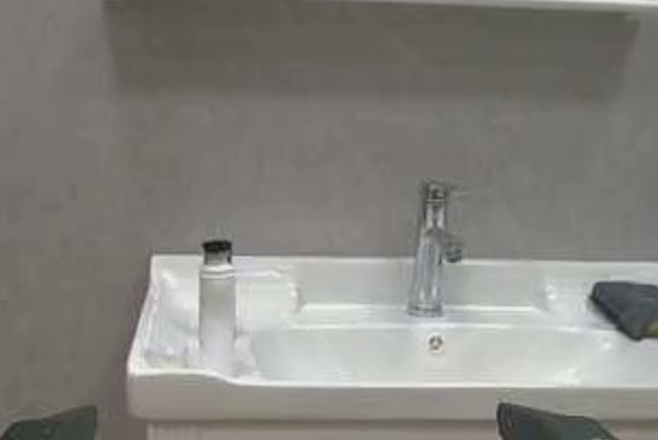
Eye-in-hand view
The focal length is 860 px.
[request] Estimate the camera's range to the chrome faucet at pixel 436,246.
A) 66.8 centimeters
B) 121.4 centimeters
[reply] B
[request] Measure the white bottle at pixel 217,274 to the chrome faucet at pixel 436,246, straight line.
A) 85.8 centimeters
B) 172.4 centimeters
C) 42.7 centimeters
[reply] C
